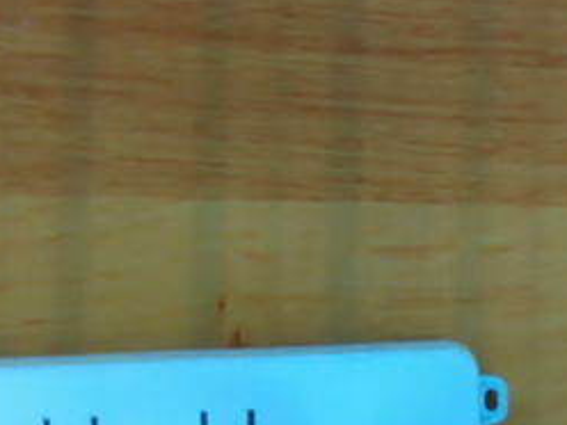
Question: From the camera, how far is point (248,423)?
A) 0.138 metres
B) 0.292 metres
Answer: B)

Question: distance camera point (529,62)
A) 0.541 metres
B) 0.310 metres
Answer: B)

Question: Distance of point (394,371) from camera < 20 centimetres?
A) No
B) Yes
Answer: A)

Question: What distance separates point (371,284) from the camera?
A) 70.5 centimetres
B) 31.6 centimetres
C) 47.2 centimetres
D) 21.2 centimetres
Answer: B)

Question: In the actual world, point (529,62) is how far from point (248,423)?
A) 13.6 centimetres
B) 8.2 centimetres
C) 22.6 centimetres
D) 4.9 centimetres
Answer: A)

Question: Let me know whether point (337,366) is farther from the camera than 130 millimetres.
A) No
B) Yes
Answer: B)

